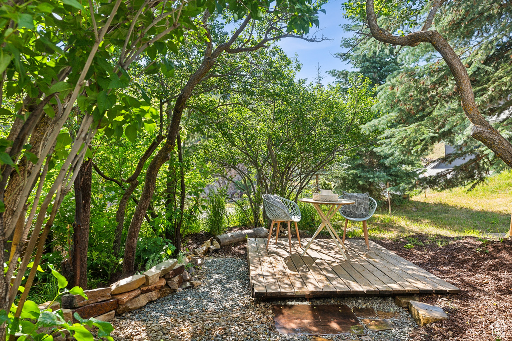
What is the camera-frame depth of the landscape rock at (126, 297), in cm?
262.7
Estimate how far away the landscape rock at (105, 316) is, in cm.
246.9
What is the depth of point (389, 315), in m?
2.685
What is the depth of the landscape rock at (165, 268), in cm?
311.3
